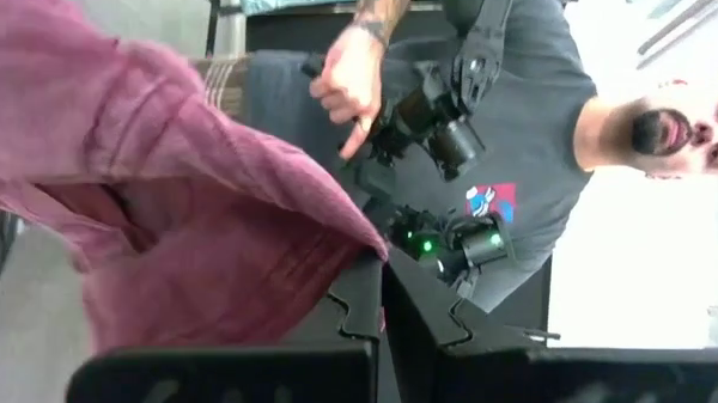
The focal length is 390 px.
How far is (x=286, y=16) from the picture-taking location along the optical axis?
2.289 metres

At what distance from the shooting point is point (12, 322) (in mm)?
339

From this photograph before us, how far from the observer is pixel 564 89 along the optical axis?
2.051 feet

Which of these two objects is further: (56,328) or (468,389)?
(56,328)

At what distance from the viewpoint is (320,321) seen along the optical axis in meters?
0.065

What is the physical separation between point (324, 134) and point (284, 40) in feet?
5.926

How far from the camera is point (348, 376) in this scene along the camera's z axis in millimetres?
35

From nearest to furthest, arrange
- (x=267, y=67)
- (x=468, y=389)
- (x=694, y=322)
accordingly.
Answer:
(x=468, y=389) < (x=267, y=67) < (x=694, y=322)

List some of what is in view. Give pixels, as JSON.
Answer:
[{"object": "hat", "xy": [183, 197]}]

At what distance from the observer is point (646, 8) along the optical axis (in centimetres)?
322.4

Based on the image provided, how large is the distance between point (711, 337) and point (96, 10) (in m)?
4.191

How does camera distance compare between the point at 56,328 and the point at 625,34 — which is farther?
the point at 625,34

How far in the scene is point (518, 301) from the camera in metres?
1.899

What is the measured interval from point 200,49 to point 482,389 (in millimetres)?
2440

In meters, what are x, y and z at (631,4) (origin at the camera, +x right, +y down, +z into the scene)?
(2.282, -1.655, 3.245)

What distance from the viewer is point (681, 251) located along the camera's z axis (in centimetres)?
283.4

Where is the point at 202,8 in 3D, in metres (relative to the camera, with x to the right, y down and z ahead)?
(-0.857, -1.057, 2.096)

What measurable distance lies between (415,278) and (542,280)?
2050 millimetres
